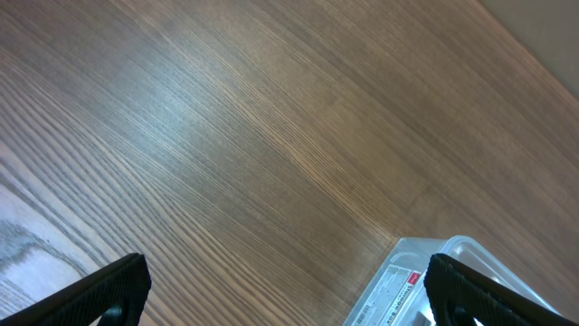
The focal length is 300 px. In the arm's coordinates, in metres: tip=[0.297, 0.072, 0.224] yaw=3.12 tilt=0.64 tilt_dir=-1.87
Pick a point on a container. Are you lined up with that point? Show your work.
Container: at (393, 303)
Spot straight below the gripper: (245, 226)
Offset right in the image ≈ 0.134 m
Offset up in the image ≈ -0.066 m
Image right, in the arm's axes = (cos(yaw), sin(yaw)) = (cos(3.12), sin(3.12)) = (-1.000, 0.022)
Image up, in the arm's axes = (-sin(yaw), cos(yaw)) = (-0.022, -1.000)
Move = offset right × image right + offset up × image up = 0.134 × (-1.000, 0.022) + (-0.066) × (-0.022, -1.000) = (-0.133, 0.069) m
Target = tip + move = (0.297, 0.072) + (-0.133, 0.069) = (0.164, 0.141) m
Distance to move = √((-0.133)² + 0.069²) = 0.150 m
Lined up (within 0.02 m)? 0.150 ≥ 0.02, so no
